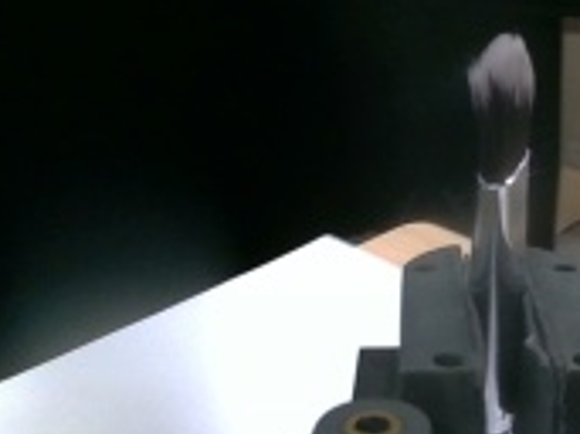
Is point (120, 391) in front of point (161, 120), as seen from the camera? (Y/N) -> Y
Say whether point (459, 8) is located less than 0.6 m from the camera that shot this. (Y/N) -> N
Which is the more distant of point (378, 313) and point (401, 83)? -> point (401, 83)
